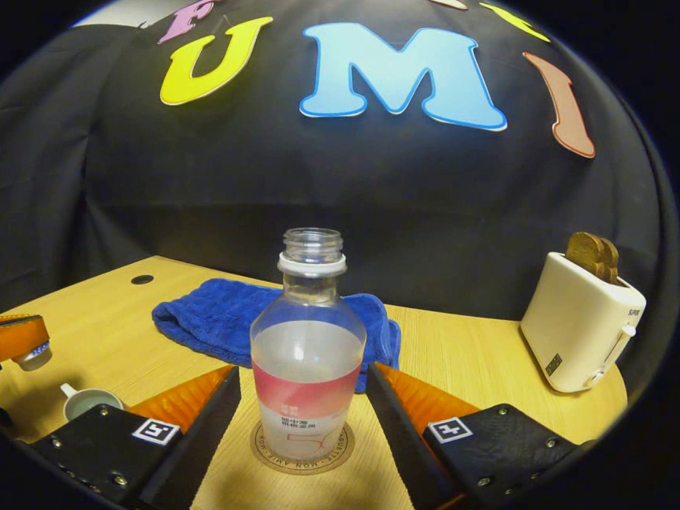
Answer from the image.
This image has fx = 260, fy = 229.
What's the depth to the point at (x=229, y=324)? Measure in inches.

I'd say 11.4 in.

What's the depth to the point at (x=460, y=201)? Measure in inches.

I'd say 14.8 in.

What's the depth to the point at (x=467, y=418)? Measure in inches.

I'd say 2.8 in.

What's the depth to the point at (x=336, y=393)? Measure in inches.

I'd say 4.3 in.

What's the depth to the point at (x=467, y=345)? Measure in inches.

I'd say 12.9 in.

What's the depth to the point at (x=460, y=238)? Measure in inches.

I'd say 15.5 in.

